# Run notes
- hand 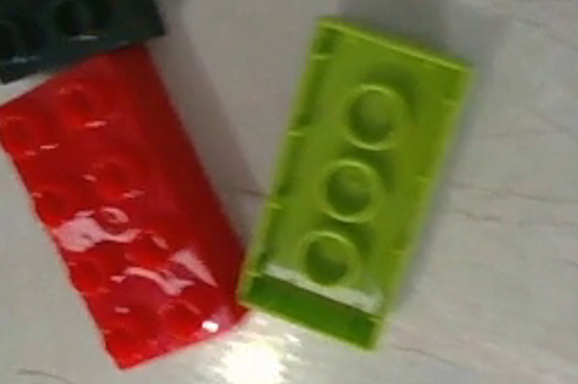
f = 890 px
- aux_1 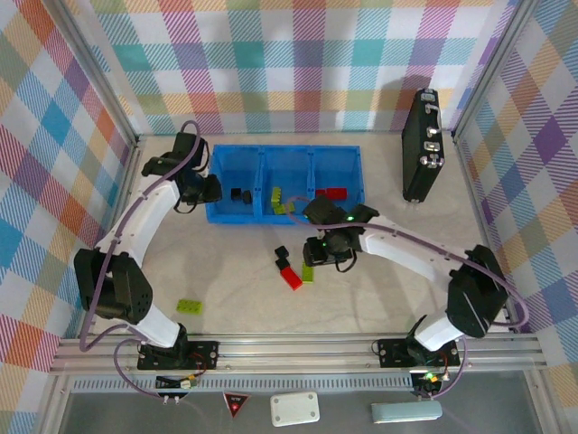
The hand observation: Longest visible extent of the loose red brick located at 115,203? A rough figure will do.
The estimate for the length of the loose red brick located at 115,203 is 62 millimetres.
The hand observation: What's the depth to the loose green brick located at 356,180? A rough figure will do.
The estimated depth of the loose green brick located at 356,180 from the camera is 181 millimetres.
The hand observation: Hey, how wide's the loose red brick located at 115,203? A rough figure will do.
Measured across, the loose red brick located at 115,203 comes to 36 millimetres.
